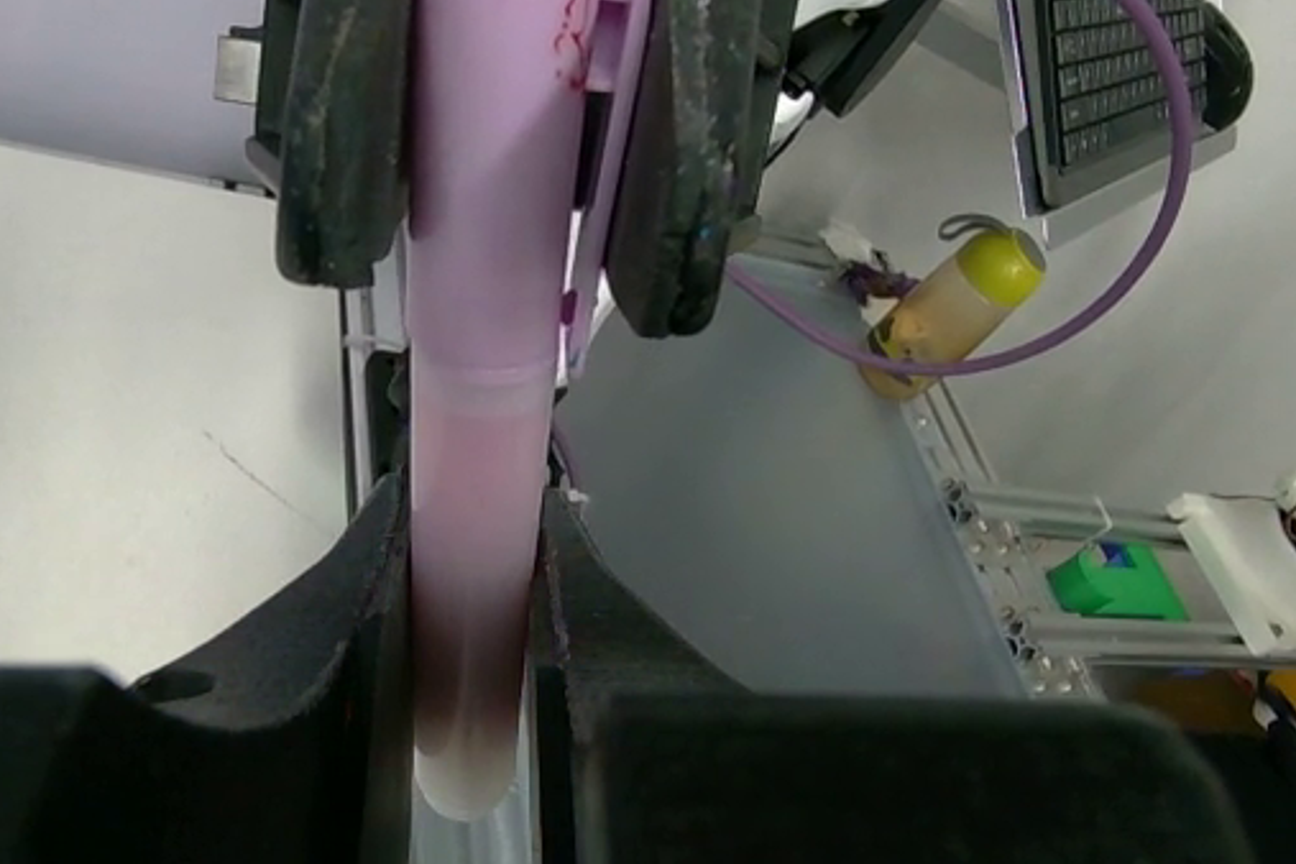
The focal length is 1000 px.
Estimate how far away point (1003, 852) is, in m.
0.032
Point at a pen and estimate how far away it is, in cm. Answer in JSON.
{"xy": [479, 456], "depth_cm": 10.3}
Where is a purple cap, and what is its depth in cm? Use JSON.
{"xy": [509, 72], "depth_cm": 8.0}
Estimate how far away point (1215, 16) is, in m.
0.798
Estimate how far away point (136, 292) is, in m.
0.639
